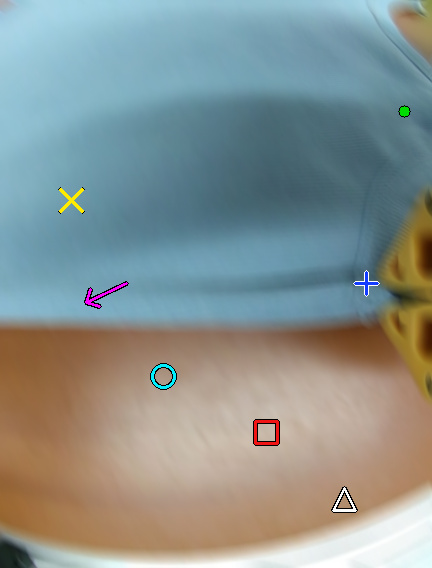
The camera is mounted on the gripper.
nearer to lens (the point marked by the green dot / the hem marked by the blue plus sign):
hem marked by the blue plus sign
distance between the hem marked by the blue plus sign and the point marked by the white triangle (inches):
3.7
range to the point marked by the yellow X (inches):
3.6
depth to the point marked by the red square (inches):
3.8
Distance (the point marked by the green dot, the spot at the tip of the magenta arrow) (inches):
6.8
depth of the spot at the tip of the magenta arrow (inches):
3.4
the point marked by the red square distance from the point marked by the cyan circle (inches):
1.6
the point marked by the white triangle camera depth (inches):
3.8
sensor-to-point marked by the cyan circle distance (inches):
3.7
